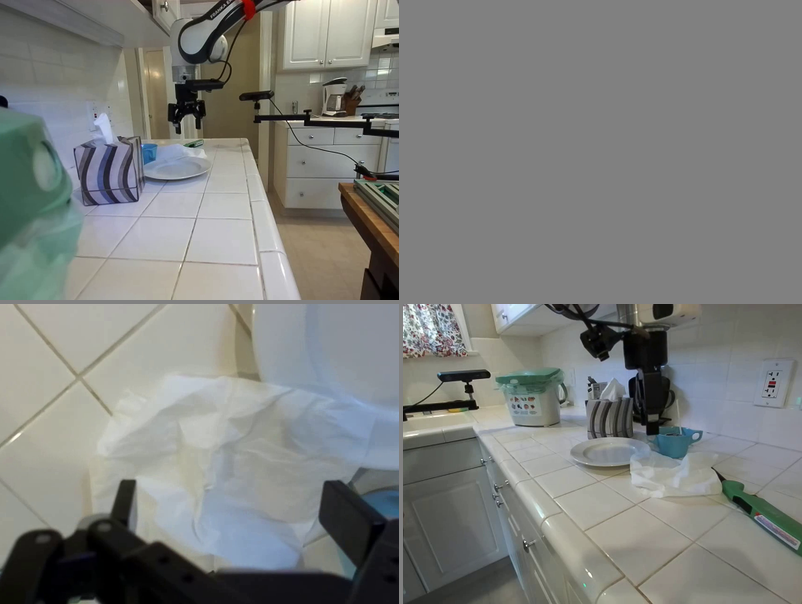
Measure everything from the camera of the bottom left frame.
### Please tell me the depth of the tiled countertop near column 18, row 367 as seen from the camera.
23.5 cm

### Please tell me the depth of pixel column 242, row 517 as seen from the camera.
29.2 cm

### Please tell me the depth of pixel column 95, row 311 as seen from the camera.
22.4 cm

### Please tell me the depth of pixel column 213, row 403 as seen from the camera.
25.1 cm

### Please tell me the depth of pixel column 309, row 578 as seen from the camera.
9.7 cm

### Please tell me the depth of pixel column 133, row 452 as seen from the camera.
26.5 cm

